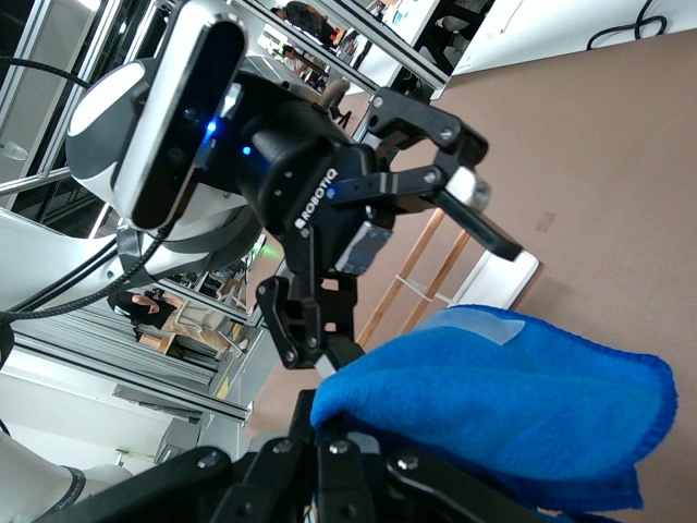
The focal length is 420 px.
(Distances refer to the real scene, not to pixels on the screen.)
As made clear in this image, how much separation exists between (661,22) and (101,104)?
68.8 centimetres

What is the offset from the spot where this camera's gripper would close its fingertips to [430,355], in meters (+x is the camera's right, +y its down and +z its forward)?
(0.038, -0.028, -0.019)

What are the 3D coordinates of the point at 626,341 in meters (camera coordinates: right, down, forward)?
(0.275, 0.078, 0.417)

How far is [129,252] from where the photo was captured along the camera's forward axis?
0.336 m

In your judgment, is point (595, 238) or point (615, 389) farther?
point (595, 238)

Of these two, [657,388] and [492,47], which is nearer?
[657,388]

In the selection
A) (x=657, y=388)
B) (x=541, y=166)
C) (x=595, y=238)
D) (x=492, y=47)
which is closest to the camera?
(x=657, y=388)

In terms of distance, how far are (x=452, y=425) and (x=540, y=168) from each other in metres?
0.607

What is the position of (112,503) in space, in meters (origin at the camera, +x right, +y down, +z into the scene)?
(-0.054, 0.054, 0.094)

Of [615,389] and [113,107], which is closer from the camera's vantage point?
[615,389]

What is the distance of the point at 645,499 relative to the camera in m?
0.346

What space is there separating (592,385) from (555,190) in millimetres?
527

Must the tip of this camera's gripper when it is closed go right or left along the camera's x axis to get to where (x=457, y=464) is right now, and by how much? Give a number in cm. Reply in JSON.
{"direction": "right", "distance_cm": 4.5}

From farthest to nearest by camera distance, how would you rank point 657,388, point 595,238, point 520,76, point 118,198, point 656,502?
point 520,76, point 595,238, point 656,502, point 118,198, point 657,388

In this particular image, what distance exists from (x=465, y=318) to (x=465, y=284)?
1.668ft

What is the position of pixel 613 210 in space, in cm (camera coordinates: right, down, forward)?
(31.1, -6.2, 49.6)

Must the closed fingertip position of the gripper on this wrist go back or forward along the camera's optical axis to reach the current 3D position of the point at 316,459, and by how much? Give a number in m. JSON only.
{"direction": "back", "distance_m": 0.044}

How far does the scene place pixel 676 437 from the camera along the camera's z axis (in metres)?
0.347

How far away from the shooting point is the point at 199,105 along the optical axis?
0.593ft

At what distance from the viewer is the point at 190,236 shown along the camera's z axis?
0.307m

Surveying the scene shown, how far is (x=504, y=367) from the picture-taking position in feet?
0.465

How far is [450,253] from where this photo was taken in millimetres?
570

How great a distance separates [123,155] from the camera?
19.8cm

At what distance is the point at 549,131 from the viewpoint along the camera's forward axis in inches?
26.13

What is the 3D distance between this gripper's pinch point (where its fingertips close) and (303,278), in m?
0.090

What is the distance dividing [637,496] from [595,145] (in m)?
0.550

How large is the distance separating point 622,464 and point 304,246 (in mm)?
168
